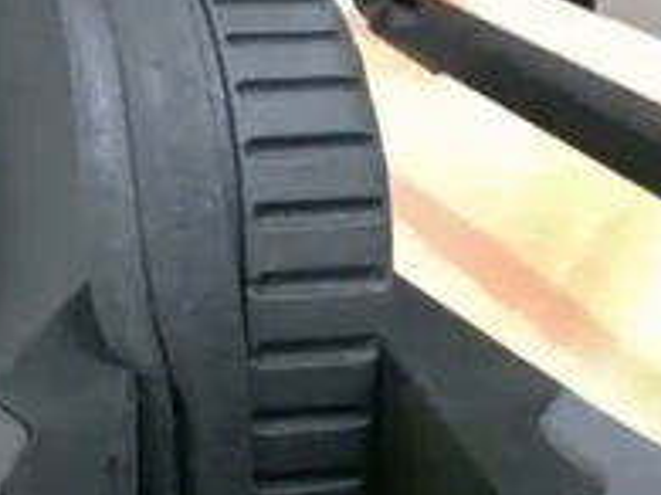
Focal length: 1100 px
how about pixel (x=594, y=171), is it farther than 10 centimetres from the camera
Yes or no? yes
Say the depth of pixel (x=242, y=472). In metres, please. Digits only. 0.09
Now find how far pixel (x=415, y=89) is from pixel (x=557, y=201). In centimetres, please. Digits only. 7
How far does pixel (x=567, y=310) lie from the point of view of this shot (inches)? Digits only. 12
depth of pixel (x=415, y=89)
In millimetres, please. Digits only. 355
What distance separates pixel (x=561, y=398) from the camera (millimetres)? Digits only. 80
